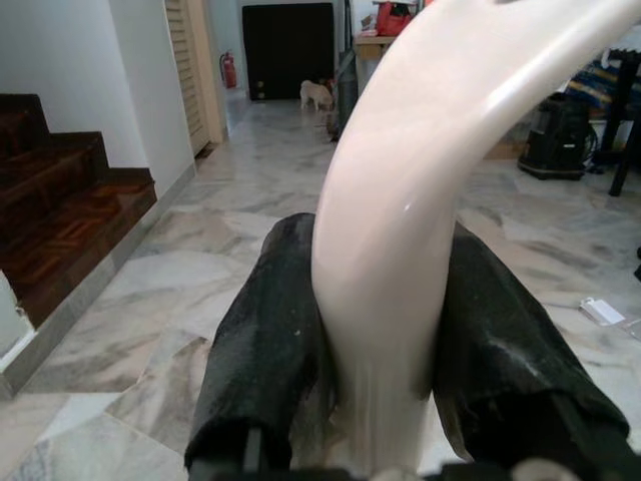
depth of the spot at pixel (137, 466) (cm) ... 86.6
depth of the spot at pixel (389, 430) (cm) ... 7.3
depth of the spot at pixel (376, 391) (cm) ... 6.7
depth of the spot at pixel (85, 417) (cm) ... 97.3
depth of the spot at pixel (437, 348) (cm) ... 6.7
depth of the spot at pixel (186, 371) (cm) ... 108.6
